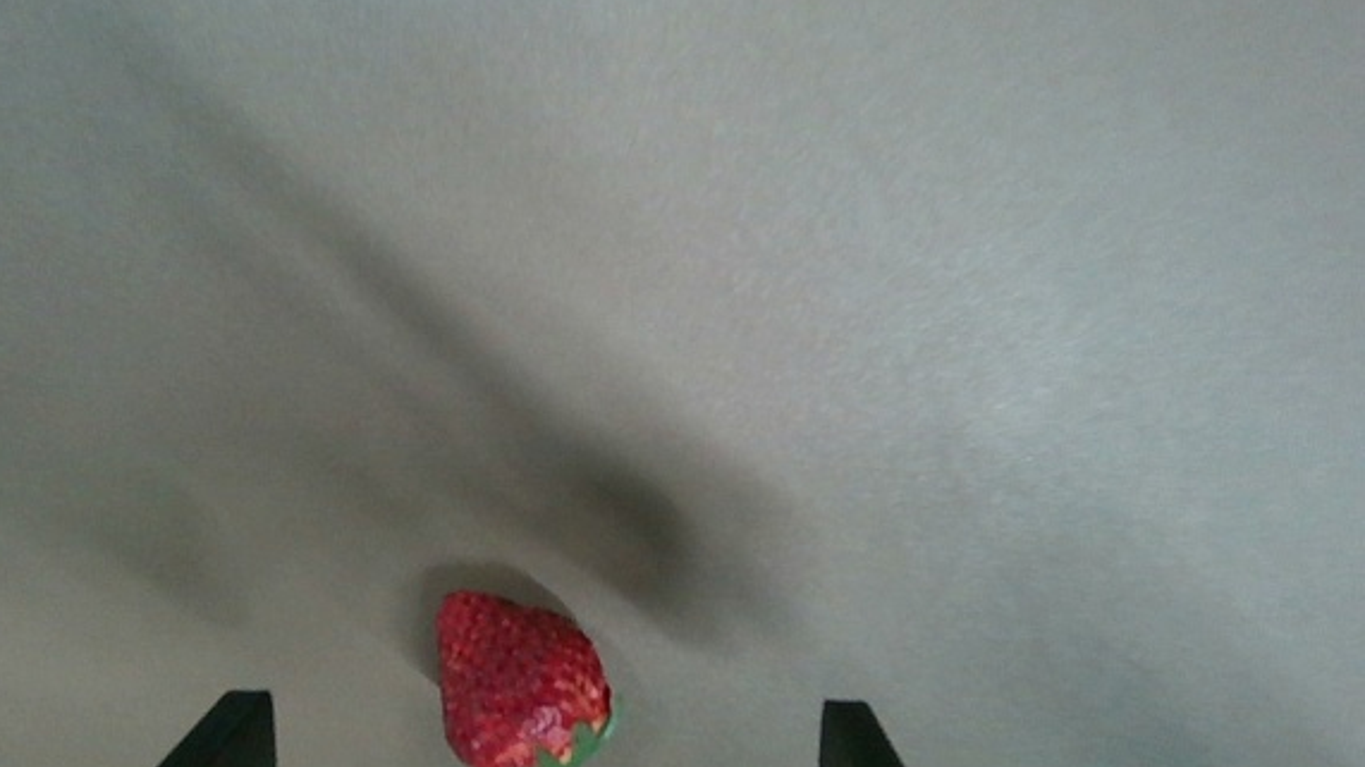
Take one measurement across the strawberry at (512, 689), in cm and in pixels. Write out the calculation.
Physical size ~ 3.1 cm
Edge pixels: (442, 695), (608, 682)
Size in the image = sqrt((608 - 442)**2 + (695 - 682)**2) = 167 px
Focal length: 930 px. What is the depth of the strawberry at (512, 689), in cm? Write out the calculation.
Depth = focal length * physical size / size in the image = 930 * 3.1 / 167 = 17.3 cm
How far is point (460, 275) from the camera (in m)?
0.161
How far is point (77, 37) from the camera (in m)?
0.153
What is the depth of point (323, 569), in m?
0.175
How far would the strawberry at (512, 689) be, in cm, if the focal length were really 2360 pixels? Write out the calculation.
Depth = focal length * physical size / size in the image = 2360 * 3.1 / 167 = 43.8 cm
